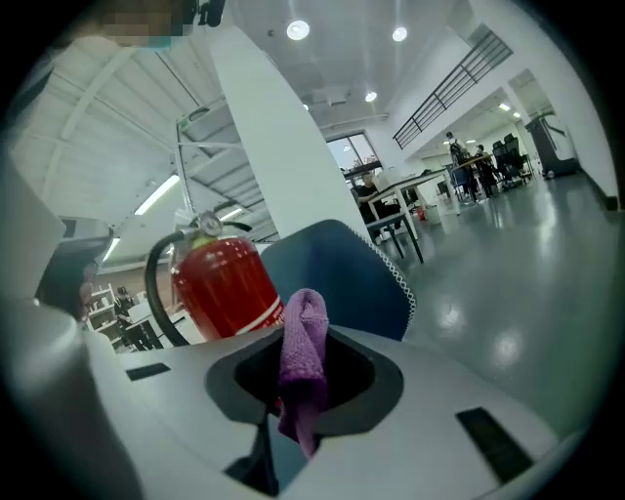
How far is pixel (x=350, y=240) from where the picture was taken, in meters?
The range from the camera to pixel (x=350, y=240) is 0.29 m.
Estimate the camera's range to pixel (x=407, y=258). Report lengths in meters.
From the lens, pixel (x=407, y=258) is about 1.23 m away.
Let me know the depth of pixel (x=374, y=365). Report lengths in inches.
The range from the camera to pixel (x=374, y=365) is 2 in.
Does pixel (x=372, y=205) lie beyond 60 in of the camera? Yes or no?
Yes
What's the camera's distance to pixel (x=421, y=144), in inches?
The distance between the lens and pixel (x=421, y=144) is 151 in.
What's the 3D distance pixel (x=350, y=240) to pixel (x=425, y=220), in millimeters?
A straight line from pixel (x=350, y=240) to pixel (x=425, y=220) would be 2976 mm long.
